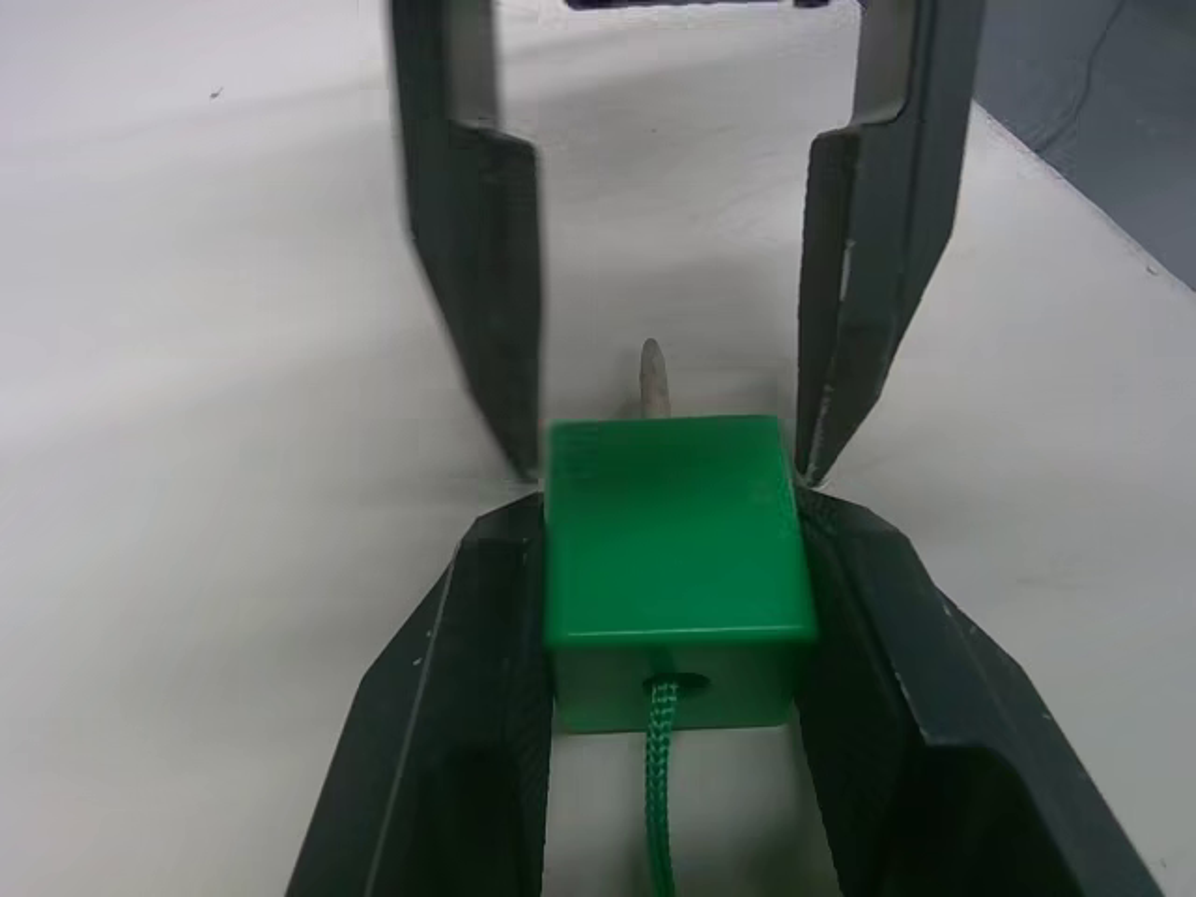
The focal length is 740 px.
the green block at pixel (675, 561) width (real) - 2.6 centimeters
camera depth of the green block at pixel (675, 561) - 7.5 centimeters
